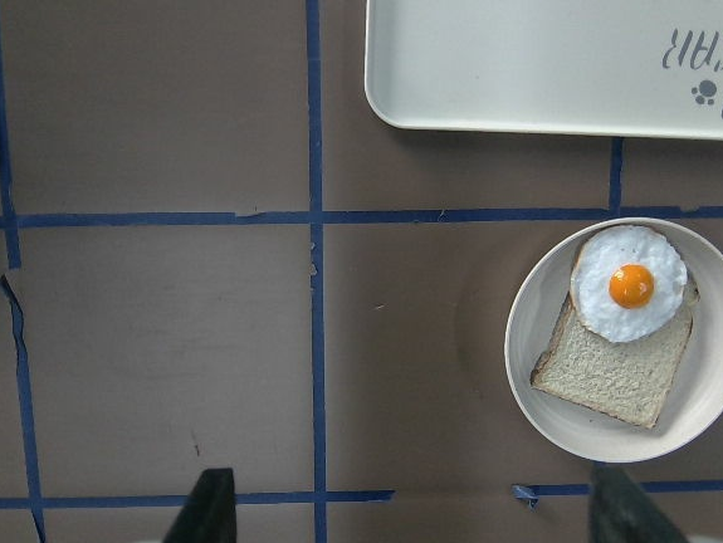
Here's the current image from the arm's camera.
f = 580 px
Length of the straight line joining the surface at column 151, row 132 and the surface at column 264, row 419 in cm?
25 centimeters.
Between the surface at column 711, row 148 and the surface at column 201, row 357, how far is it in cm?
44 centimeters.
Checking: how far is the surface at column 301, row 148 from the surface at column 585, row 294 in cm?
25 centimeters.
